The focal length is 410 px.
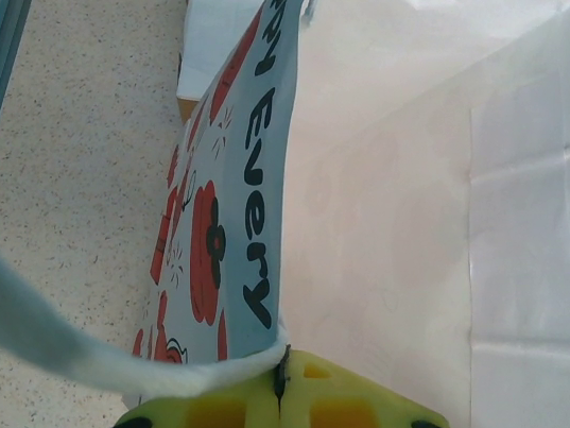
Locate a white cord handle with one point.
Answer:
(32,330)

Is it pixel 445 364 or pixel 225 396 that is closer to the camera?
pixel 225 396

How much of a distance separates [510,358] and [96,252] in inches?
14.43

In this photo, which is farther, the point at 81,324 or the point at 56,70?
the point at 56,70

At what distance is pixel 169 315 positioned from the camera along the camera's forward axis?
0.170 meters

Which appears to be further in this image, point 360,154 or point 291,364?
point 360,154

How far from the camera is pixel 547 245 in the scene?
172 mm

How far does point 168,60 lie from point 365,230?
359 millimetres

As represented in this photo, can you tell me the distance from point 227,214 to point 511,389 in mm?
139

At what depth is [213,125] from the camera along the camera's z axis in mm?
152

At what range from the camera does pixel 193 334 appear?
131 millimetres

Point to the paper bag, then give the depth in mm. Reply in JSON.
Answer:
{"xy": [413, 181], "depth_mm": 234}

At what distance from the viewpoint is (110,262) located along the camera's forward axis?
0.403 meters

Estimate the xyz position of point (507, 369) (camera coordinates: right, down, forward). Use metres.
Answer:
(0.093, 0.064, 0.171)

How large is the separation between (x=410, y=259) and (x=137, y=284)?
0.907ft

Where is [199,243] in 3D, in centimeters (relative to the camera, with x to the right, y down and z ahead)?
(-3.0, 1.0, 14.1)

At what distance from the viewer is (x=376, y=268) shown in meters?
0.245

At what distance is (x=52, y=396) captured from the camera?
1.171 ft

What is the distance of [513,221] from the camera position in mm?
185
